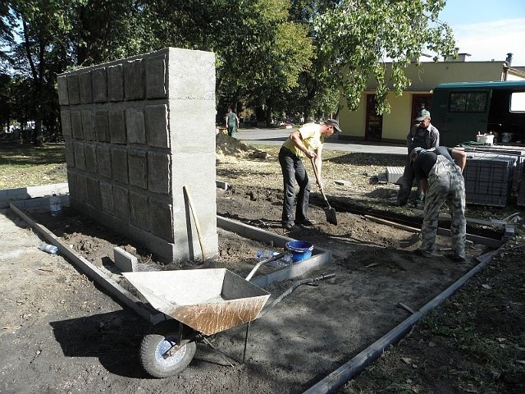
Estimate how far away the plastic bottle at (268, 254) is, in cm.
522.3
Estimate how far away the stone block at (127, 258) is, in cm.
470.3
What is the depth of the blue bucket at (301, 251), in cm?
503.9
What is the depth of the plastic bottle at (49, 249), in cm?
552.7
